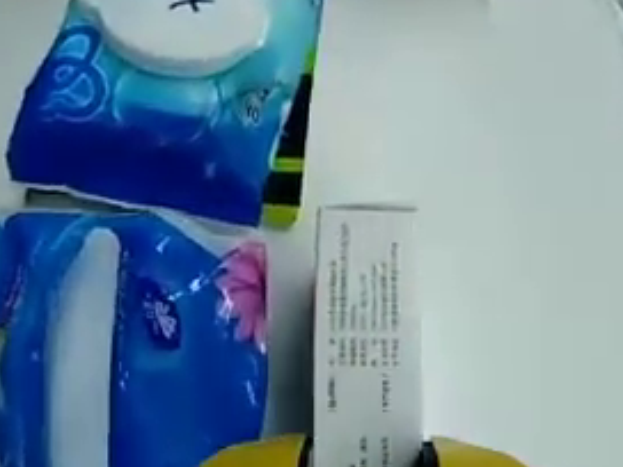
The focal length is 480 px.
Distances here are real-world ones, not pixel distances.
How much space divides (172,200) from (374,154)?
3.77 inches

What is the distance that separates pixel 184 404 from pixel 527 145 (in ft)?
0.667

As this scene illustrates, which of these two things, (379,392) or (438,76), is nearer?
(379,392)

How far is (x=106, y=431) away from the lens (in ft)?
0.344

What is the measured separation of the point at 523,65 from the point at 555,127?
4.3 centimetres

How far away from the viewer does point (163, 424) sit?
0.112m

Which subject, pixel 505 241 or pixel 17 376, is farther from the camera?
pixel 505 241

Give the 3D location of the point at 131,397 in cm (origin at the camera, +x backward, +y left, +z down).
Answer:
(-11.0, 4.6, 4.1)

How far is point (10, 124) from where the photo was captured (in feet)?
0.631

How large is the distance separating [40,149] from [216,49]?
0.228ft

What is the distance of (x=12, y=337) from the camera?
109mm

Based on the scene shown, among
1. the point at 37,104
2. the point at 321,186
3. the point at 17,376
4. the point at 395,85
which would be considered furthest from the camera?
the point at 395,85

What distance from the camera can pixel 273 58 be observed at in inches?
5.95

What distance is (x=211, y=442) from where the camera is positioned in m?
0.118

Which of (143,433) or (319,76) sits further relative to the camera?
(319,76)

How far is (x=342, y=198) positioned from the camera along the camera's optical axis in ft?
0.669

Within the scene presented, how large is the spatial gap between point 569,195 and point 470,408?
0.399ft

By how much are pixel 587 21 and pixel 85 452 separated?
36.5cm

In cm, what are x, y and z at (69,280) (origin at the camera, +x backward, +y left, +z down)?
(-11.5, 6.3, 1.3)

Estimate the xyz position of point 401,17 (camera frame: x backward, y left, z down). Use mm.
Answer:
(-245, -48, -120)

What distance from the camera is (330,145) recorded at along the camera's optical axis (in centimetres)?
21.1

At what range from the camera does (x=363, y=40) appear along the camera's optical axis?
235 millimetres

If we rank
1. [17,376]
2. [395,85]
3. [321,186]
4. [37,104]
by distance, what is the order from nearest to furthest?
[17,376] → [37,104] → [321,186] → [395,85]
